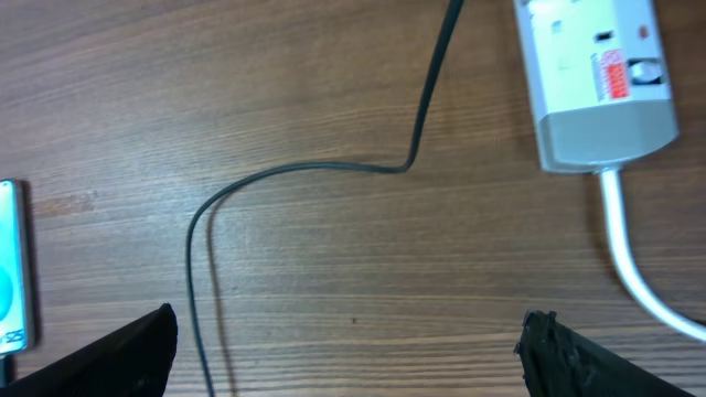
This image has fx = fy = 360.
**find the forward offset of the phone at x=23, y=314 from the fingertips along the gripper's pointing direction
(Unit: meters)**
0.150

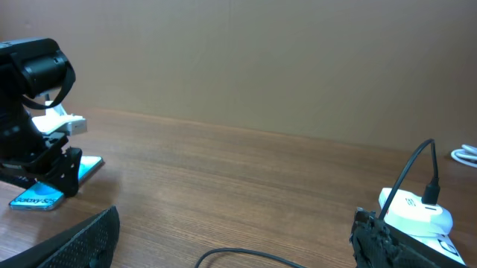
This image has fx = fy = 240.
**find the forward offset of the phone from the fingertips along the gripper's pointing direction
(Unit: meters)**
0.216

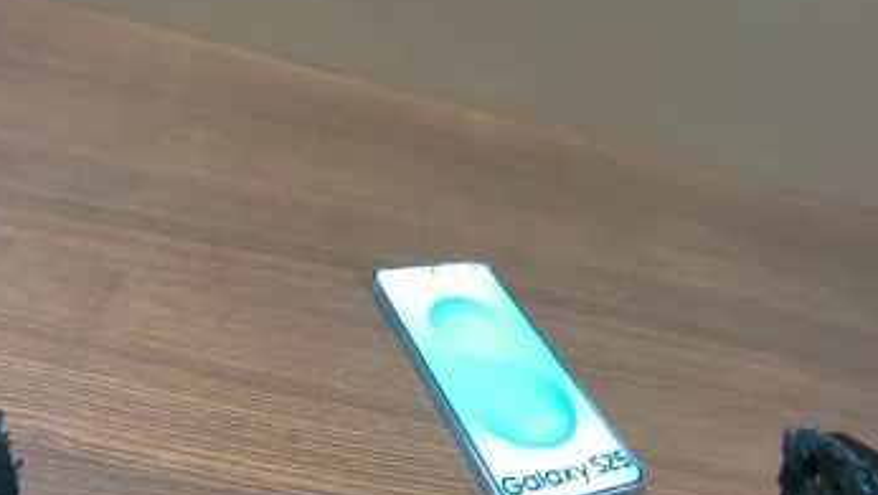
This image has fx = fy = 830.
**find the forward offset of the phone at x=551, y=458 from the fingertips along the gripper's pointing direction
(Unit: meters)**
0.178

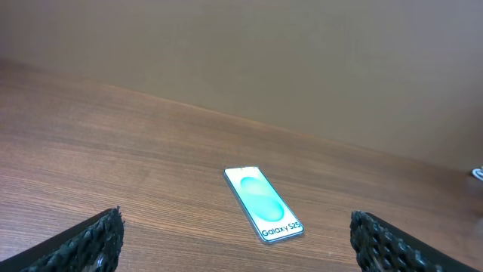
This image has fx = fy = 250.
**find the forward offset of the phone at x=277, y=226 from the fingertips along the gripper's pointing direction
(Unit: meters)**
0.173

